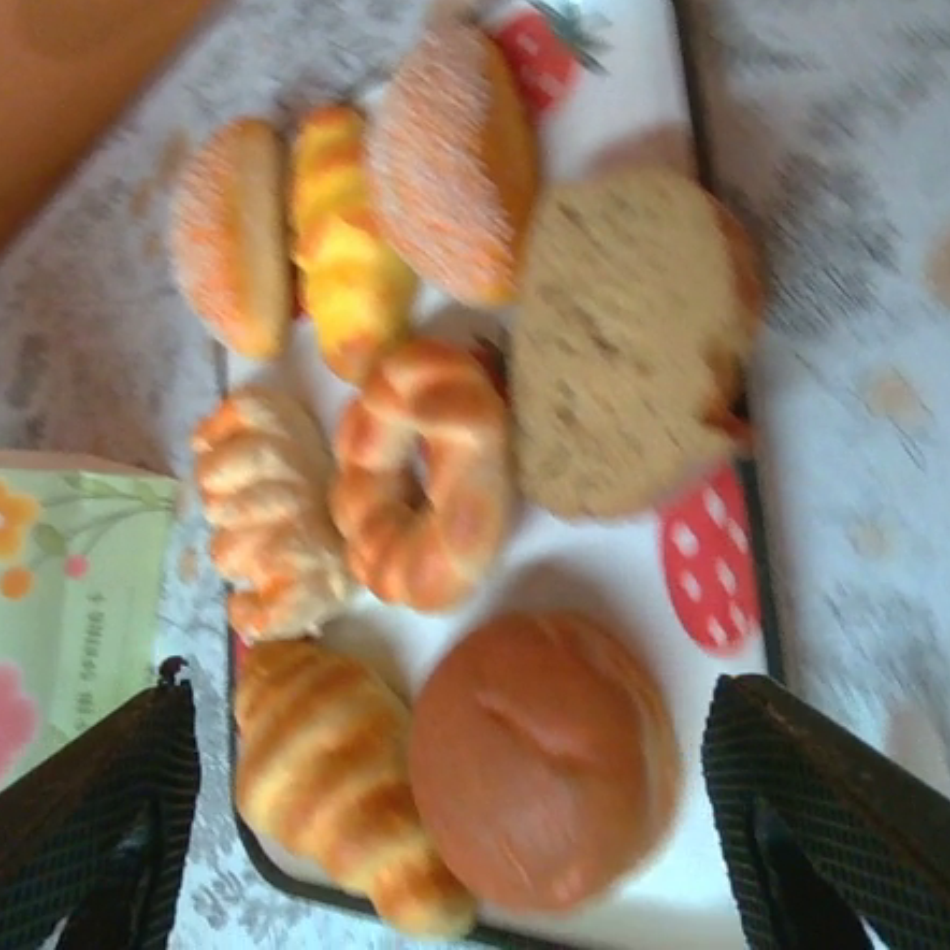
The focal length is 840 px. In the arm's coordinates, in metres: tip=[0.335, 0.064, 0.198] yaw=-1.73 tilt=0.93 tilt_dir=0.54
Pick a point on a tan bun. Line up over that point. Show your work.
Tan bun: at (547, 761)
Going straight down, the gripper lands at: (890, 646)
Error right in the image ≈ -0.084 m
Error up in the image ≈ -0.033 m
Image right, in the arm's axes = (cos(yaw), sin(yaw)) = (cos(-1.73), sin(-1.73)) = (-0.159, -0.987)
Image up, in the arm's axes = (-sin(yaw), cos(yaw)) = (0.987, -0.159)
Move = error right × image right + error up × image up = -0.084 × (-0.159, -0.987) + (-0.033) × (0.987, -0.159) = (-0.019, 0.088) m
Target = tip + move = (0.335, 0.064) + (-0.019, 0.088) = (0.316, 0.152) m
Distance to move = √((-0.019)² + 0.088²) = 0.090 m
Lined up before moving (within 0.02 m)? 0.090 ≥ 0.02, so no
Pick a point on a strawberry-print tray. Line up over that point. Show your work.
Strawberry-print tray: at (589, 31)
Going straight down, the gripper lands at: (890, 646)
Error right in the image ≈ -0.077 m
Error up in the image ≈ 0.227 m
Image right, in the arm's axes = (cos(yaw), sin(yaw)) = (cos(-1.73), sin(-1.73)) = (-0.159, -0.987)
Image up, in the arm's axes = (-sin(yaw), cos(yaw)) = (0.987, -0.159)
Move = error right × image right + error up × image up = -0.077 × (-0.159, -0.987) + 0.227 × (0.987, -0.159) = (0.236, 0.040) m
Target = tip + move = (0.335, 0.064) + (0.236, 0.040) = (0.571, 0.104) m
Distance to move = √(0.236² + 0.040²) = 0.239 m
Lined up before moving (within 0.02 m)? 0.239 ≥ 0.02, so no
